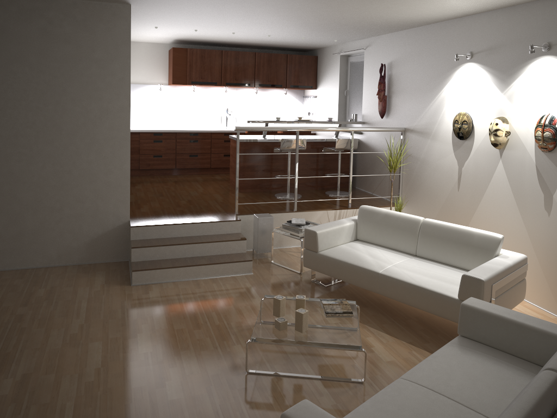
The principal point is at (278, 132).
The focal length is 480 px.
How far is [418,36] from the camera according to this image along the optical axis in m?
6.08

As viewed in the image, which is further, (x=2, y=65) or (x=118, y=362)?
(x=2, y=65)

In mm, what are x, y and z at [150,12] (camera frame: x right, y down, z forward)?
(-1489, -1400, 5537)

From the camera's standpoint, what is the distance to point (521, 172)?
4.53m

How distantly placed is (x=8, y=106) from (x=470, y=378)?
4.65 m

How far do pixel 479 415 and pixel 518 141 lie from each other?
300 centimetres

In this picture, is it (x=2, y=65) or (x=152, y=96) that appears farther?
(x=152, y=96)

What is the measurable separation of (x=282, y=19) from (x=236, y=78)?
9.52 feet

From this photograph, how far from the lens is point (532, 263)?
4.41 m

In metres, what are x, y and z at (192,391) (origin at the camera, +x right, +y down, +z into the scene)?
(-0.54, 1.61, 2.98)

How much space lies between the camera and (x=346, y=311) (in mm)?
3508

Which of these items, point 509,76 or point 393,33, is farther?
point 393,33

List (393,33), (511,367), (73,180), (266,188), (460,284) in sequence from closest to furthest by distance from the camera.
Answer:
(511,367) → (460,284) → (73,180) → (393,33) → (266,188)

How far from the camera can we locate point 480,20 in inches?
199

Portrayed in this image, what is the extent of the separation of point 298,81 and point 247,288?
5055mm

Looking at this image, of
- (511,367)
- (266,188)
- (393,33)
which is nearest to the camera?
(511,367)

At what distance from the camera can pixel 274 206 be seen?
615 cm

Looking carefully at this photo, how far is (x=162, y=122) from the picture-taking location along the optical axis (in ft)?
29.0

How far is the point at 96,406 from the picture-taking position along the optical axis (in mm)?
2800

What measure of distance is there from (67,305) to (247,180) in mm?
3301

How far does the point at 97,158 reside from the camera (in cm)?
511

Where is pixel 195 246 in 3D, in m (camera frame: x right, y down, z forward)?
(-0.88, 1.20, 5.02)

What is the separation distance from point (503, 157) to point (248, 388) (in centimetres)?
328
